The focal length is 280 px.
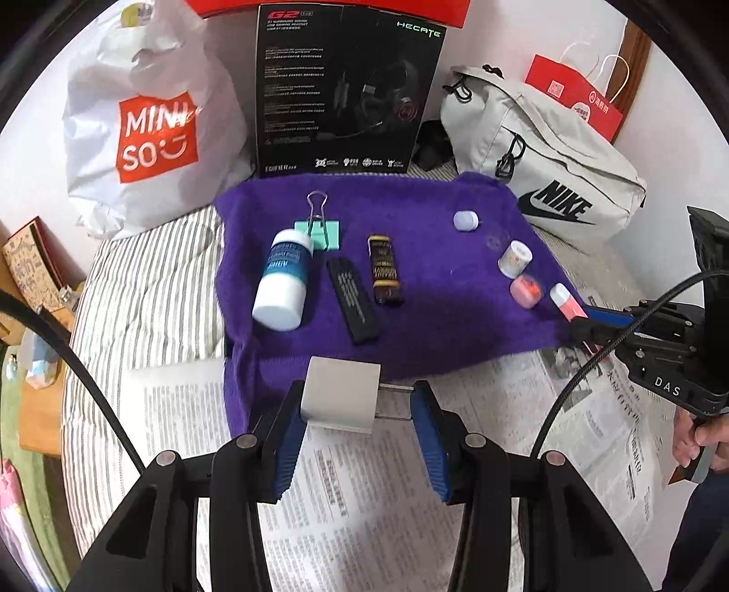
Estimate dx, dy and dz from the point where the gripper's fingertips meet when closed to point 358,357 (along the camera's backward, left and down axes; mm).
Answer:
(-70, 1, -5)

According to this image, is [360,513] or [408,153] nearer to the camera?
[360,513]

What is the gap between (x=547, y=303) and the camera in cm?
26.1

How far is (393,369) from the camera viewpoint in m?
0.199

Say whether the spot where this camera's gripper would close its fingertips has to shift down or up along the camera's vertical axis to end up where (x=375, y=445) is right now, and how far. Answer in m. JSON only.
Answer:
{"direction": "down", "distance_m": 0.052}

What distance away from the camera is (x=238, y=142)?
252mm

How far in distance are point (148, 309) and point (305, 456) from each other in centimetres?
18.8

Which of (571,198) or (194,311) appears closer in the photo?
(194,311)

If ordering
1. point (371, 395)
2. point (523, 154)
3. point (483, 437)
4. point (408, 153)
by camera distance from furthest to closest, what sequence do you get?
point (408, 153) > point (523, 154) > point (371, 395) > point (483, 437)

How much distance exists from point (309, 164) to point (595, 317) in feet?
1.160

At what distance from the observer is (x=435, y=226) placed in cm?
29.8

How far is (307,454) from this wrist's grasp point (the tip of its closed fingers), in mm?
74

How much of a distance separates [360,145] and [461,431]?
34.6 centimetres

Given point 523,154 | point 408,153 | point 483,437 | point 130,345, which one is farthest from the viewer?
point 408,153

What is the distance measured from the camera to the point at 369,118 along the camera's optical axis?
27.8 cm

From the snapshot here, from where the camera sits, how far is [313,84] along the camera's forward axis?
0.224 meters

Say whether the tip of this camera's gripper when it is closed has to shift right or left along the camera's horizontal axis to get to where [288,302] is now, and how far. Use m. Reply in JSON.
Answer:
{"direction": "left", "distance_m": 0.047}

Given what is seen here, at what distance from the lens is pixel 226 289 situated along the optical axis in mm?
180

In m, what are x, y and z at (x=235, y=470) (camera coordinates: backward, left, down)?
(-0.062, 0.034, 0.041)

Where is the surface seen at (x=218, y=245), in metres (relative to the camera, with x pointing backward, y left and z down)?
(-0.250, 0.143, -0.072)

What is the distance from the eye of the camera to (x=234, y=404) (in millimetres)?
139

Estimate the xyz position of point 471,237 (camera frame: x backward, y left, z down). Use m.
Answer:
(-0.299, -0.130, -0.093)

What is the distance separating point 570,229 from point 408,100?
0.299 metres

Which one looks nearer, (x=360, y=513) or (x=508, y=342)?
(x=360, y=513)

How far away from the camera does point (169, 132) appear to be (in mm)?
159

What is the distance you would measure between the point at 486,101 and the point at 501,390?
0.342 m

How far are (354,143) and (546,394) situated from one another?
0.355 m
